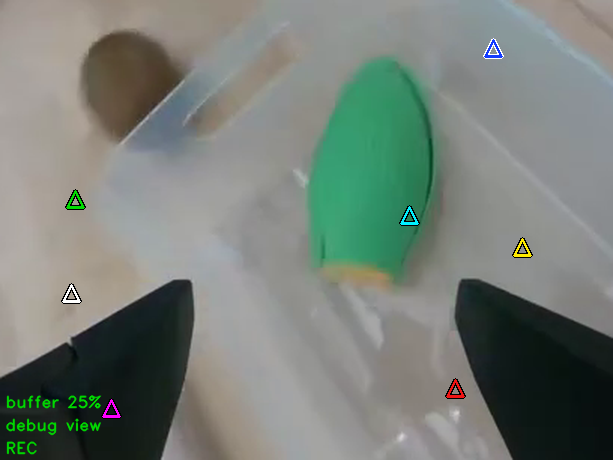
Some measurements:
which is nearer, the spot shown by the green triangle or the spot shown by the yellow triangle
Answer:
the spot shown by the yellow triangle
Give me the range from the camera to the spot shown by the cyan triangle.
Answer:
6.7 inches
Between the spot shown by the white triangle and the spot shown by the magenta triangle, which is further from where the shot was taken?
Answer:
the spot shown by the white triangle
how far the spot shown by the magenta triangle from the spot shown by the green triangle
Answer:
9.4 inches
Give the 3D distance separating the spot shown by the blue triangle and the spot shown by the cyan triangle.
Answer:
3.7 inches
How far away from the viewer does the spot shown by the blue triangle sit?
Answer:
8.2 inches
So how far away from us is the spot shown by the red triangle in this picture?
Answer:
7.5 inches
